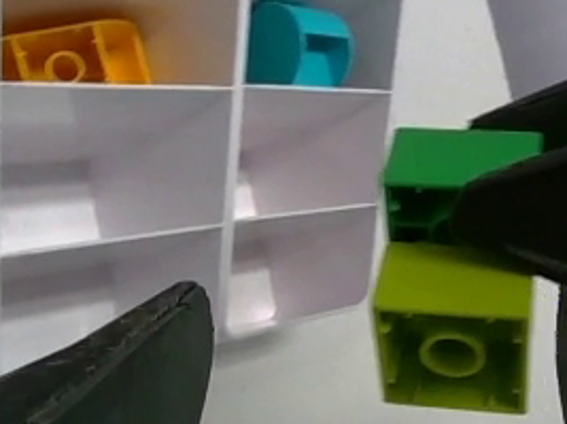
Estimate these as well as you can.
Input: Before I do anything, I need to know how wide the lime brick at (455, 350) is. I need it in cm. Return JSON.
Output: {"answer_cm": 3.1}
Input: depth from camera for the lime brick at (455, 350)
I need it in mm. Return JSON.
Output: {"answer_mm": 176}
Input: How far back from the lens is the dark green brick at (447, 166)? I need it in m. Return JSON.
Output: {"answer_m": 0.170}
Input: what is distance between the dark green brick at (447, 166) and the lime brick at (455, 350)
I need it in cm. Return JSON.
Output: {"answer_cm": 3.9}
